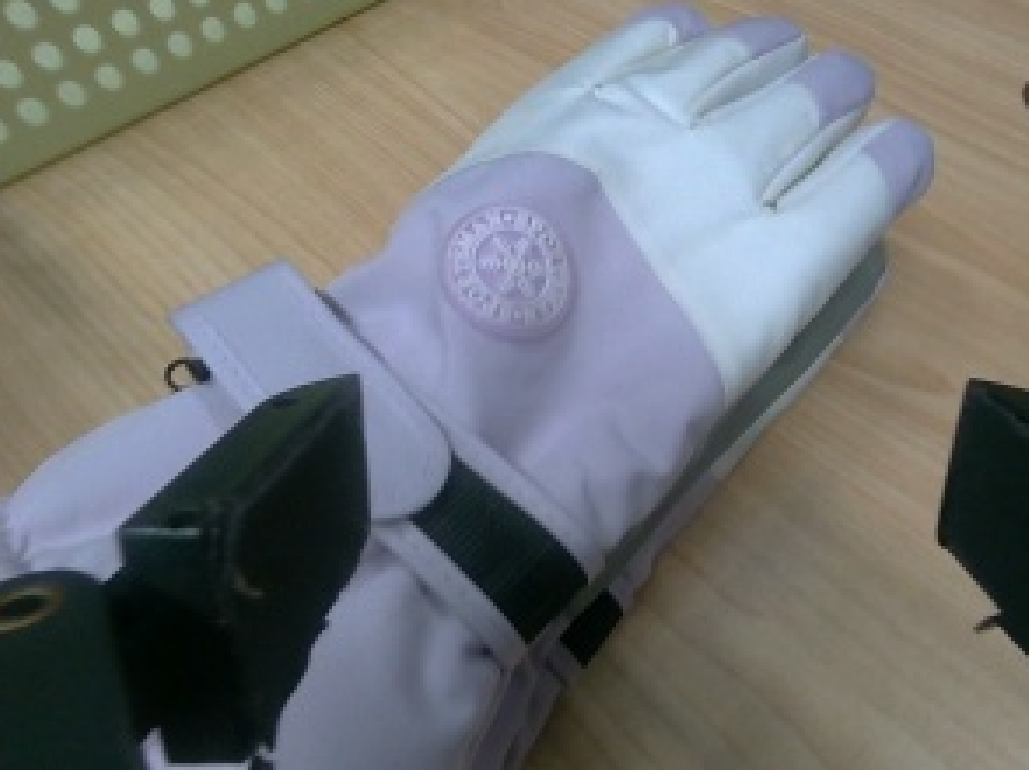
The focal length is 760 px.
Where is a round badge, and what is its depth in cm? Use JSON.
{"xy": [512, 285], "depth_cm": 15.4}
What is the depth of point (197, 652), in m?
0.067
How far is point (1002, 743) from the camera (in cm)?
17.0
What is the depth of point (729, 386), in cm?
15.7
